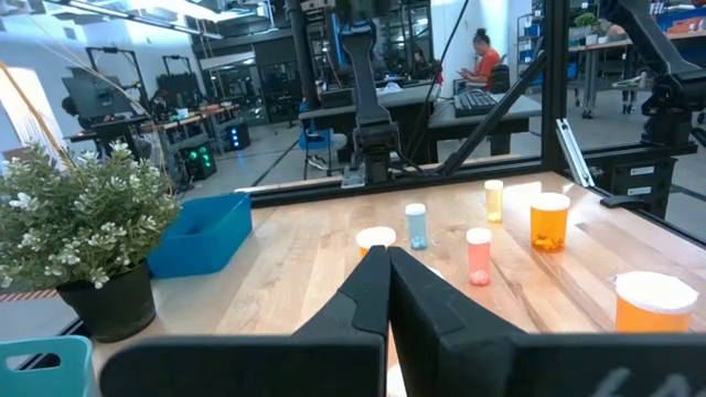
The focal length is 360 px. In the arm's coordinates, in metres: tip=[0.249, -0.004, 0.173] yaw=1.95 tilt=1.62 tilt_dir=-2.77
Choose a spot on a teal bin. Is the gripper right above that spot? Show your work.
Teal bin: pixel (64, 381)
Where the gripper would land: below the image
Offset right in the image ~ -0.263 m
Offset up in the image ~ 0.126 m
Image right, in the arm's axes = (cos(yaw), sin(yaw)) = (cos(1.95), sin(1.95)) = (-0.370, 0.929)
Image up, in the arm's axes = (-sin(yaw), cos(yaw)) = (-0.929, -0.370)
Move = offset right * image right + offset up * image up = -0.263 * (-0.370, 0.929) + 0.126 * (-0.929, -0.370) = (-0.020, -0.291) m
Goal = tip + move = (0.249, -0.004) + (-0.020, -0.291) = (0.229, -0.295) m
Distance to move = sqrt((-0.020)**2 + (-0.291)**2) = 0.292 m
Lined up (within 0.02 m)? 0.292 >= 0.02, so no
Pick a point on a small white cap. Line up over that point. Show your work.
Small white cap: pixel (479, 236)
Where the gripper would land: below the image
Offset right in the image ~ 0.107 m
Offset up in the image ~ 0.260 m
Image right, in the arm's axes = (cos(yaw), sin(yaw)) = (cos(1.95), sin(1.95)) = (-0.370, 0.929)
Image up, in the arm's axes = (-sin(yaw), cos(yaw)) = (-0.929, -0.370)
Move = offset right * image right + offset up * image up = 0.107 * (-0.370, 0.929) + 0.260 * (-0.929, -0.370) = (-0.281, 0.003) m
Goal = tip + move = (0.249, -0.004) + (-0.281, 0.003) = (-0.032, -0.001) m
Distance to move = sqrt((-0.281)**2 + 0.003**2) = 0.281 m
Lined up already (within 0.02 m)? 0.281 >= 0.02, so no
